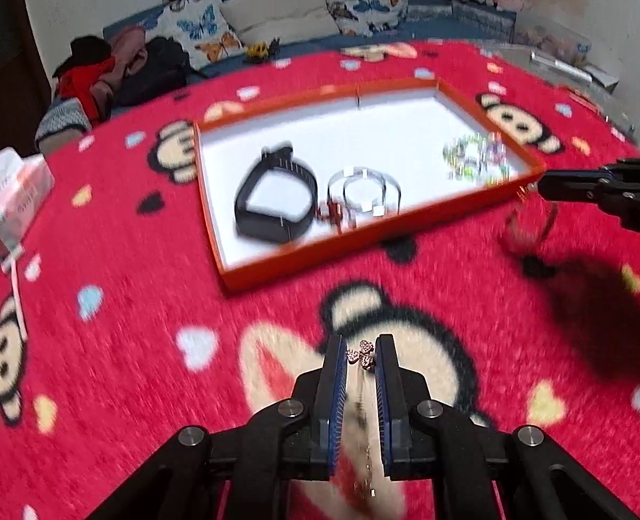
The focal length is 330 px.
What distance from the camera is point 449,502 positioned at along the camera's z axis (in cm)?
4.4

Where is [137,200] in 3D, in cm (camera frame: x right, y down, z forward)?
(-18.7, -5.8, 29.3)

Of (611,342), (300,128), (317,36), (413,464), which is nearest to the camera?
(413,464)

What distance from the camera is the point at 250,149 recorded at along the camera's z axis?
0.32 meters

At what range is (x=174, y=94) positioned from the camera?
43.5 centimetres

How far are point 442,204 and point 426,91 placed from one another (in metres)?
0.23

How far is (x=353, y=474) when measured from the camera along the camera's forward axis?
0.503ft

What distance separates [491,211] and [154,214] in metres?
0.31

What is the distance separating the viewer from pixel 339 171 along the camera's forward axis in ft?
0.96

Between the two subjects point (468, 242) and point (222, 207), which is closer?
point (468, 242)

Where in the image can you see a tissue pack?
(7, 197)

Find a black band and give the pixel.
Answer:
(277,197)

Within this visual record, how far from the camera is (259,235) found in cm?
24.3

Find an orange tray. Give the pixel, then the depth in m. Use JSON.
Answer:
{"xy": [373, 231], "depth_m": 0.226}

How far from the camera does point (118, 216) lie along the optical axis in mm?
283

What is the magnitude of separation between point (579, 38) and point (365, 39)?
4.198 feet

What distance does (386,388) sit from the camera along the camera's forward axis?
8.3cm

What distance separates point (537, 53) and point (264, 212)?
808 millimetres

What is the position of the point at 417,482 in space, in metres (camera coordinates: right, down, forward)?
(0.050, 0.124, 0.147)
